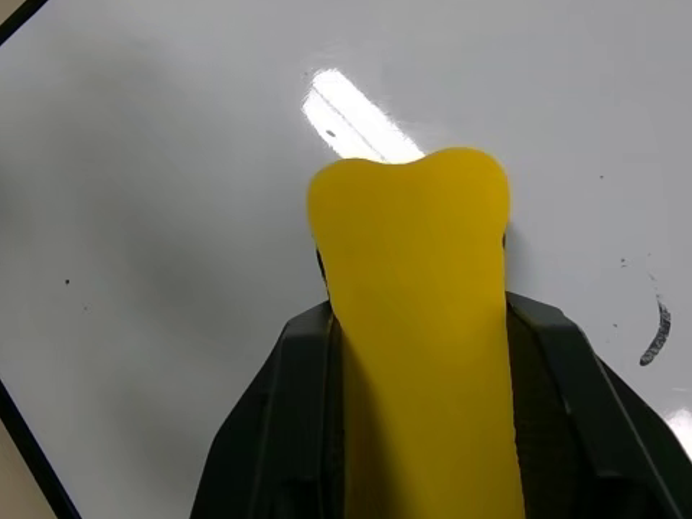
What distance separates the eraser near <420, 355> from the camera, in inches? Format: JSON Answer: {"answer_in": 3.5}
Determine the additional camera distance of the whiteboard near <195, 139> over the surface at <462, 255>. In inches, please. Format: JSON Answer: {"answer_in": 1.8}
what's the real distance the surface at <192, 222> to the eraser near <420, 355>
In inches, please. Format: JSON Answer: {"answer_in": 2.7}
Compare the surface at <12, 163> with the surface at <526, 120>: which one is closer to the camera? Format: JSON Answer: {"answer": "surface at <526, 120>"}
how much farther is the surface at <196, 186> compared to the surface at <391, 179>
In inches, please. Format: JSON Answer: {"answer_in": 1.5}
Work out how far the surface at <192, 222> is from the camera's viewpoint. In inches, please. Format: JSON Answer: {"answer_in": 5.2}
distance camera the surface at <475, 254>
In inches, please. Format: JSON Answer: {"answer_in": 3.6}
